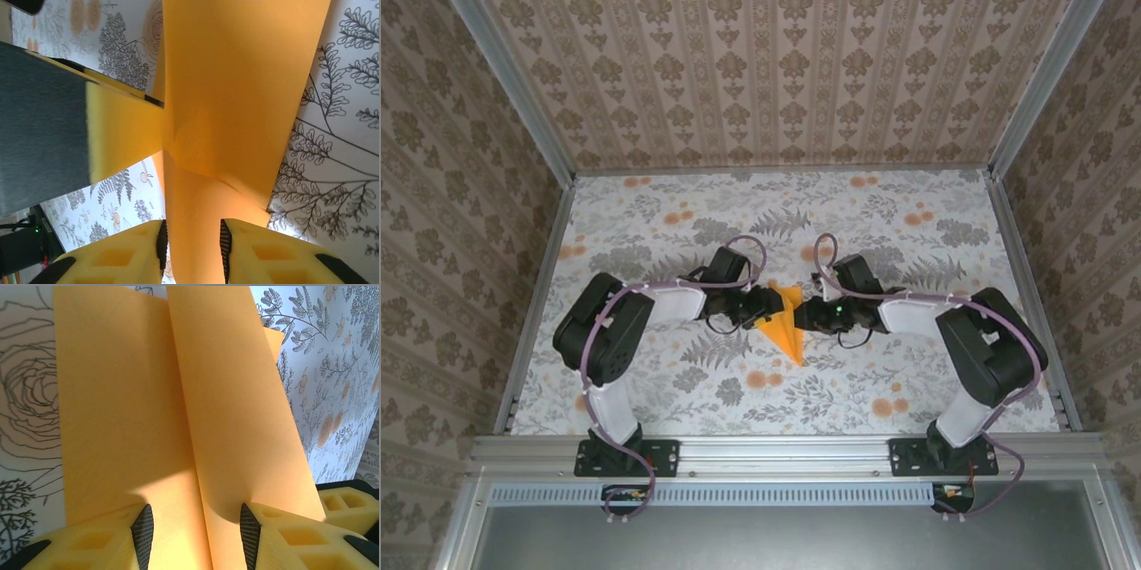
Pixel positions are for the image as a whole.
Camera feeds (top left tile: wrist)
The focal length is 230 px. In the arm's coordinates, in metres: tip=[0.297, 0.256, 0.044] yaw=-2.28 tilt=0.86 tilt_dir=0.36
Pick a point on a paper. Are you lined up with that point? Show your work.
Paper: at (237, 89)
Going straight down, the gripper lands at: (237, 209)
Error right in the picture ≈ 0.002 m
Error up in the picture ≈ 0.059 m
Picture right, in the arm's axes = (cos(yaw), sin(yaw)) = (cos(-2.28), sin(-2.28)) = (-0.651, -0.759)
Picture up, in the arm's axes = (-sin(yaw), cos(yaw)) = (0.759, -0.651)
Move = error right * picture right + error up * picture up = 0.002 * (-0.651, -0.759) + 0.059 * (0.759, -0.651) = (0.043, -0.040) m
New position = tip + move = (0.297, 0.256) + (0.043, -0.040) = (0.340, 0.216) m
Distance to move = sqrt(0.043^2 + (-0.040)^2) = 0.059 m
Lined up (within 0.02 m)? 0.059 >= 0.02, so no
